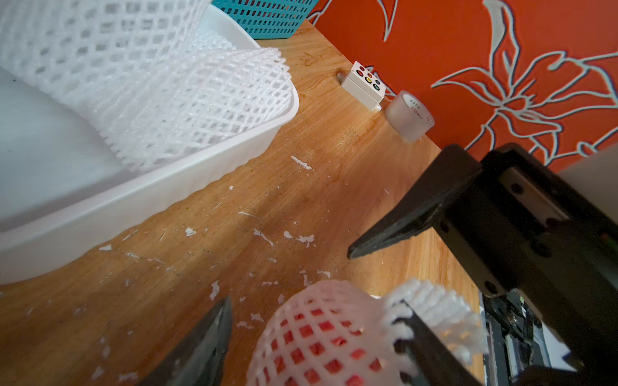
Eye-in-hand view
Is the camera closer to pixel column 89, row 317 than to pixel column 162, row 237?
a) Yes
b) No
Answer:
a)
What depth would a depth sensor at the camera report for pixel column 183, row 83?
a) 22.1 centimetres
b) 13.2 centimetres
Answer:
b)
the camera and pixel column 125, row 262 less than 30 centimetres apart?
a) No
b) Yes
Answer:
b)
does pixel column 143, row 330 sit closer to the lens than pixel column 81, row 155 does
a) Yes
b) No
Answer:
a)
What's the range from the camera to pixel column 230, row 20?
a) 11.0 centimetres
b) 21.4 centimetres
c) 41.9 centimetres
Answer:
b)
